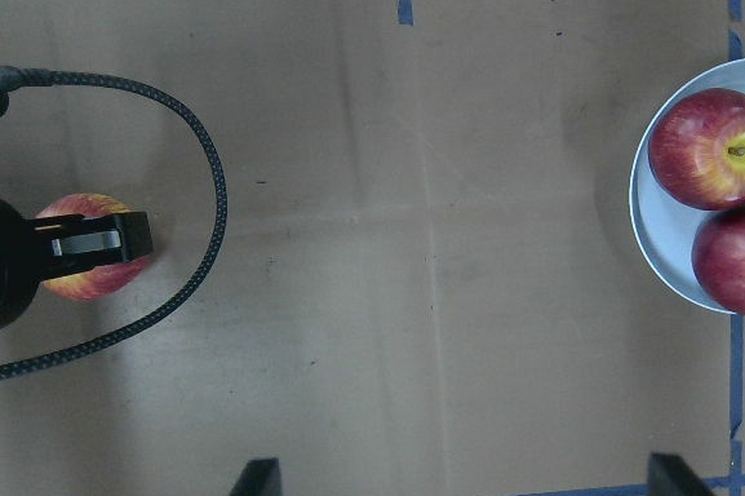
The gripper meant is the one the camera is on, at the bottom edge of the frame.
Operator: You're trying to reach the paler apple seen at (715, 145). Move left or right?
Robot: Right
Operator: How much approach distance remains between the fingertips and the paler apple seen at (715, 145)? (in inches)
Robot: Around 9 inches
